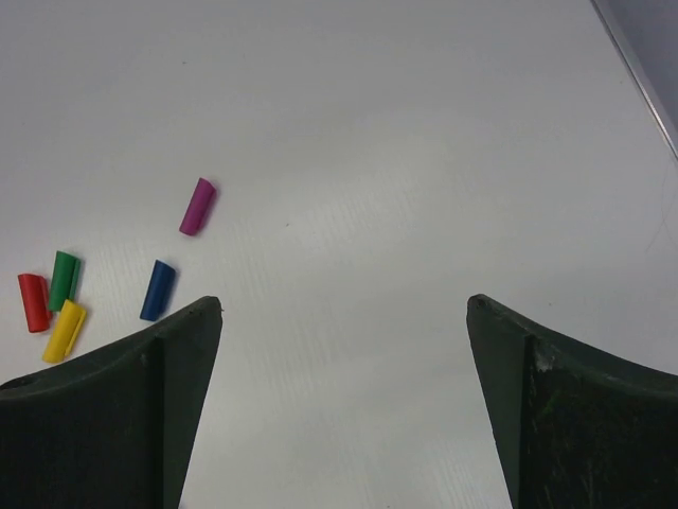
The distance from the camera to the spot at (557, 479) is 87 mm.
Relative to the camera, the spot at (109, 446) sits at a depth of 80 mm.
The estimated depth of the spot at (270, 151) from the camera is 315 mm.
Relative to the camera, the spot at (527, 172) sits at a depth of 308 mm.
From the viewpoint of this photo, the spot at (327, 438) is 267 mm away.
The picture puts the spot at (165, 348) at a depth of 105 mm.
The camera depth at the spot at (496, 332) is 121 mm.
